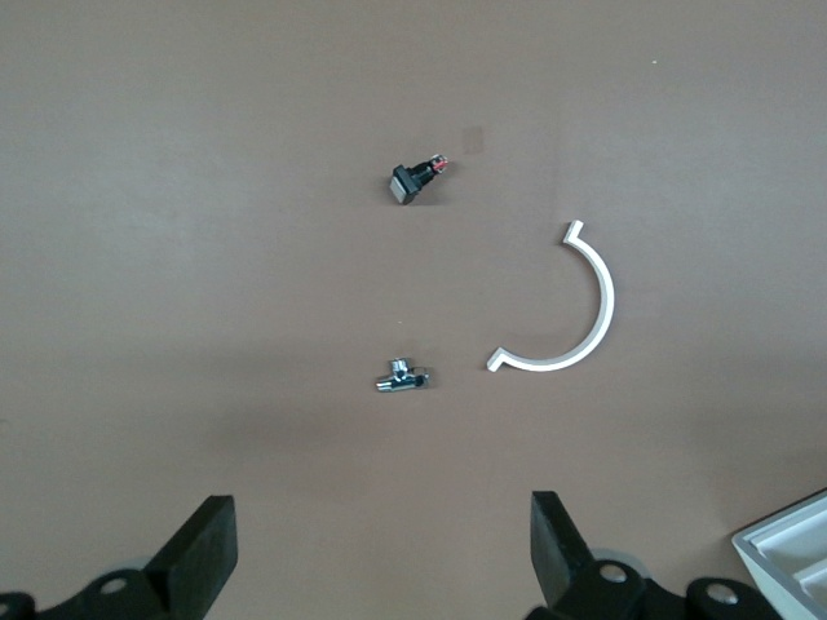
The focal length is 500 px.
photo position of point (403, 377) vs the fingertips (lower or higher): higher
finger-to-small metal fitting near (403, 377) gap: 42 cm
